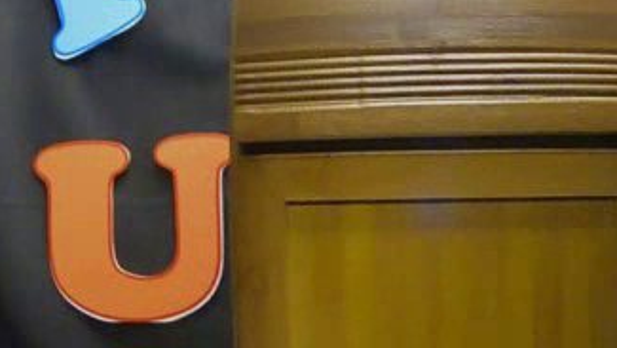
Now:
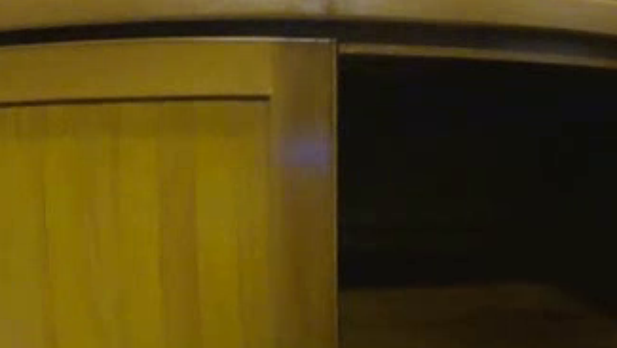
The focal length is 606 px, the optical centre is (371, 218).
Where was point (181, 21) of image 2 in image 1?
[548, 136]
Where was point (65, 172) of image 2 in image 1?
[458, 260]
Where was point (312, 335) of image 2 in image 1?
out of view
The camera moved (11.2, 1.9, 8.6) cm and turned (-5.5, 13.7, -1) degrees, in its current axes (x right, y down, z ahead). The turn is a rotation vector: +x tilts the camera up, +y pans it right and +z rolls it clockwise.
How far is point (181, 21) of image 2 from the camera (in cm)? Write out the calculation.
Same point in image 1: (548, 136)
Lens distortion: too large to triangulate
Estimated depth ≈ 26.5 cm
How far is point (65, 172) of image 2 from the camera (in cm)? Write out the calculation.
Same point in image 1: (458, 260)
Lens distortion: too large to triangulate
Estimated depth ≈ 26.3 cm
